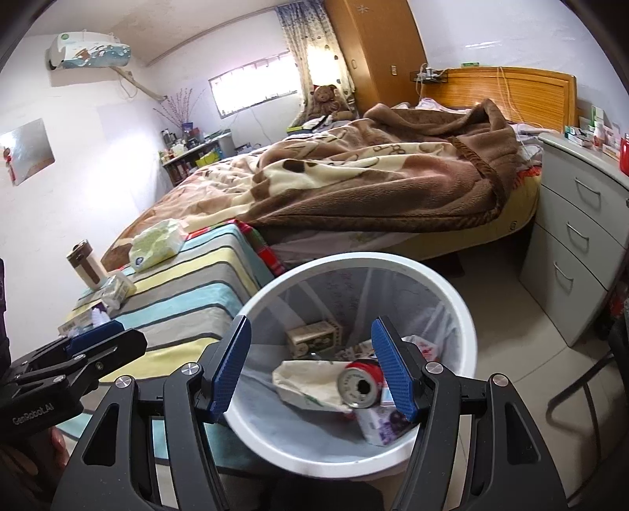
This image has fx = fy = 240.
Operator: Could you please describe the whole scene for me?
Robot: This is a bedroom with an unmade bed covered by a brown blanket, a grey chest of drawers beside it and a wooden wardrobe near the window. In the foreground, a black gripper with blue pads is held over a round, lined bin with some rubbish in it. A striped cloth to the left has a tumbler and a few other items on it.
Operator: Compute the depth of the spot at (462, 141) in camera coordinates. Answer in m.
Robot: 0.573
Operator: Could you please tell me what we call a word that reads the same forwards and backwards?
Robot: A palindrome
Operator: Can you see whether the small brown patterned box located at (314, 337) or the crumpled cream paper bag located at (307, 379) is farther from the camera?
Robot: small brown patterned box
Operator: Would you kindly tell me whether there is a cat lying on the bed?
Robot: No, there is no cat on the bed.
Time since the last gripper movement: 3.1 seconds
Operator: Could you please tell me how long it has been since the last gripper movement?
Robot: 3.1 seconds
